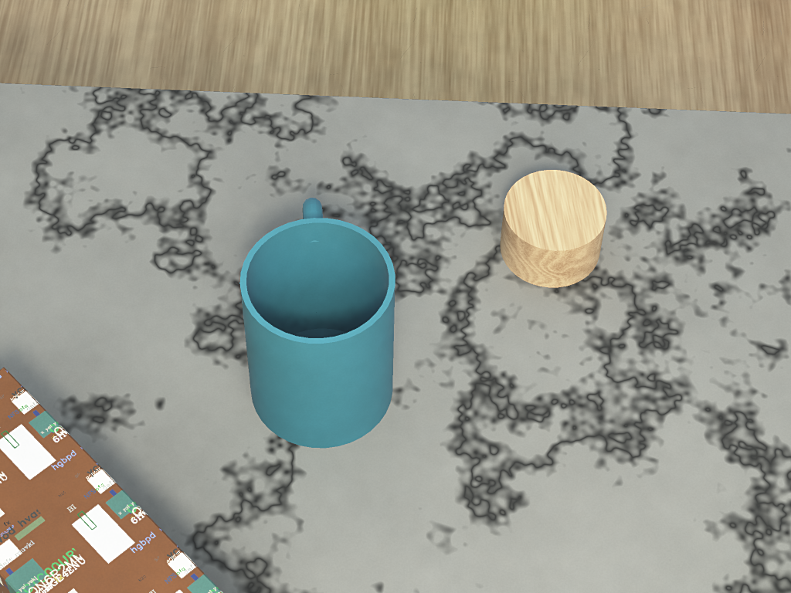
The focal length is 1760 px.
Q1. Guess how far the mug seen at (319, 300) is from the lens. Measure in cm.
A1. 91.6

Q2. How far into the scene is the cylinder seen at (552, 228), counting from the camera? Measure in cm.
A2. 94.1

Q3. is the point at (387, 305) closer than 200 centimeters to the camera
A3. Yes

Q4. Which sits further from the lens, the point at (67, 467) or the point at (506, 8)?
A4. point at (506, 8)

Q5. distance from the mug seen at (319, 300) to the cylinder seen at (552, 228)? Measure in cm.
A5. 13.2

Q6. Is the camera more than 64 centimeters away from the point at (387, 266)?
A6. Yes

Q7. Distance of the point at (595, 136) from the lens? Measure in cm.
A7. 102.2

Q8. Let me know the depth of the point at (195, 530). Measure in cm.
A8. 87.1

